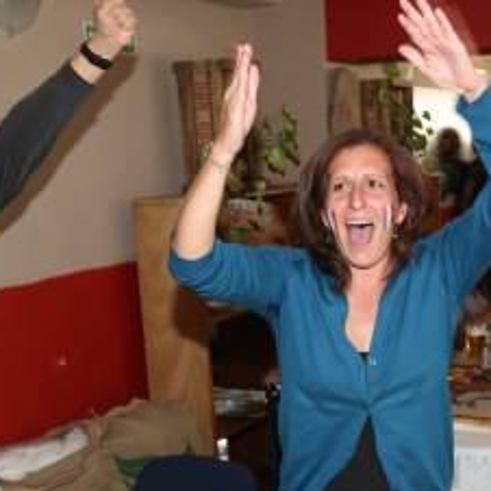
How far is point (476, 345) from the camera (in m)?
4.875
